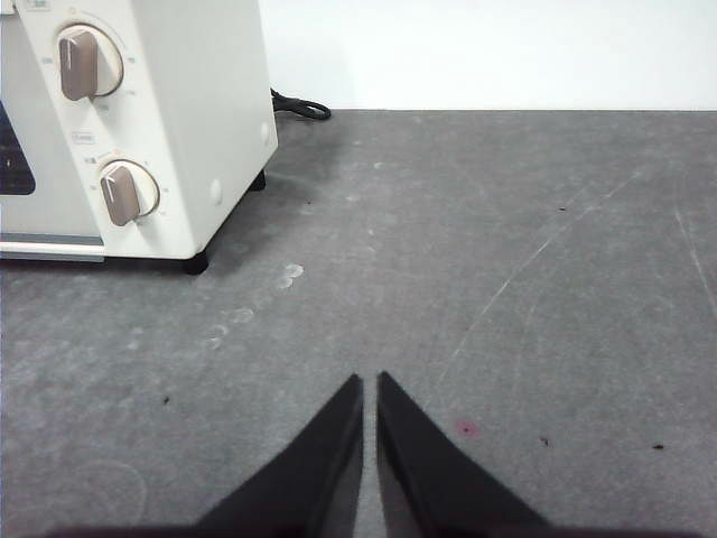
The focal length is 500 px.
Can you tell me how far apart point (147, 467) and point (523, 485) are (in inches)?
6.80

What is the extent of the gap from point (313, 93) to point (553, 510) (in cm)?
60.5

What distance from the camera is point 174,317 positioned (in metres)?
0.329

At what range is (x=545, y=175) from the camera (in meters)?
0.502

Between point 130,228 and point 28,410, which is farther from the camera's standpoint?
point 130,228

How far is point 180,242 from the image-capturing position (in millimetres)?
331

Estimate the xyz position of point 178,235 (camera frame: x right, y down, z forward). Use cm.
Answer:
(-12.2, -2.0, 32.7)

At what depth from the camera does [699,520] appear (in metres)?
0.210

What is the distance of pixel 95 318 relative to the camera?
1.080ft

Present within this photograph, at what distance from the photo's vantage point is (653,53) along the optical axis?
62.3 centimetres

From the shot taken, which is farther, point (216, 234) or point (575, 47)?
point (575, 47)

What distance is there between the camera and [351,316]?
1.070ft

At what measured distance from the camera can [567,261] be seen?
37.2cm

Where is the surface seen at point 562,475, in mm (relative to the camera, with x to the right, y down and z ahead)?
(88, 94, 229)

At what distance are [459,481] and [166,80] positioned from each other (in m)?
0.281

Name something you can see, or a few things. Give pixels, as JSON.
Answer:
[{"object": "black power cord", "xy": [300, 109]}]

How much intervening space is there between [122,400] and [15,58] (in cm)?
19.5

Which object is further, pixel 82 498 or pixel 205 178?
pixel 205 178
